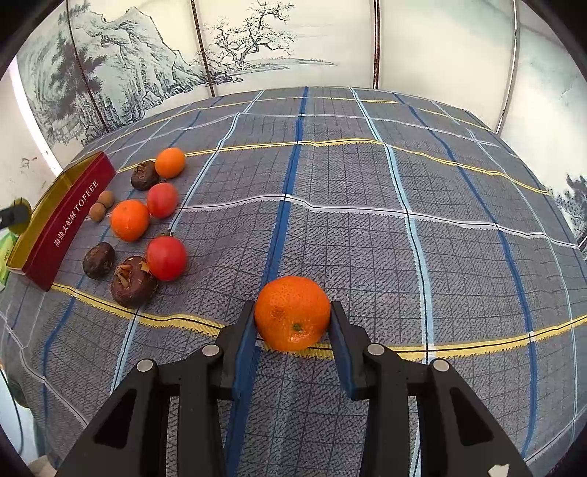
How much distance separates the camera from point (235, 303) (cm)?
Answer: About 13.2 cm.
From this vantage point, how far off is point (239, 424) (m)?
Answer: About 0.088 m.
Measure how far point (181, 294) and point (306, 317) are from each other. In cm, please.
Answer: Close to 9.5 cm.
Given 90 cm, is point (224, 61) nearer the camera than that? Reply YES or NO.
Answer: YES
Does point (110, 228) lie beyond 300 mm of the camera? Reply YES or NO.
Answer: NO
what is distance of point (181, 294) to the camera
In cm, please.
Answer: It's about 14.3 cm away.
